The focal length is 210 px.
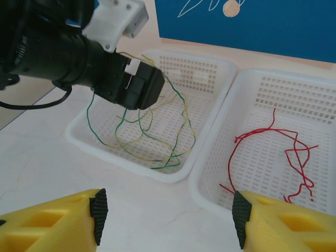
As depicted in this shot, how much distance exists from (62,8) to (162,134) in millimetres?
356

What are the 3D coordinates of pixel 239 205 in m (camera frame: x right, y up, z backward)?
(0.031, -0.034, -0.087)

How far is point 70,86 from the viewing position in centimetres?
23.1

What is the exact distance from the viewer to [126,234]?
1.189ft

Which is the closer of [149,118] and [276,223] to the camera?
[276,223]

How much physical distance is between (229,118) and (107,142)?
0.284m

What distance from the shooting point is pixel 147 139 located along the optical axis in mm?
491

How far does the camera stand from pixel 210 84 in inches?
21.34

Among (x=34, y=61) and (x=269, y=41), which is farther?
(x=269, y=41)

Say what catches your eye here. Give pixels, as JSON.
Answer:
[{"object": "red cables", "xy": [293, 152]}]

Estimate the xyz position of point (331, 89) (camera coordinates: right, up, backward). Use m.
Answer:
(0.334, 0.074, -0.413)

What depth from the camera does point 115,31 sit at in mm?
236

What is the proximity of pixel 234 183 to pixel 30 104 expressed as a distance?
0.704 meters

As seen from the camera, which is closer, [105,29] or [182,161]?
[105,29]

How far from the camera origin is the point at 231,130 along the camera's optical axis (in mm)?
433

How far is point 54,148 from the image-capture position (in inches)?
20.15

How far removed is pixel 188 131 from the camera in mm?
492

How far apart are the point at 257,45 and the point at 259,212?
47.6cm
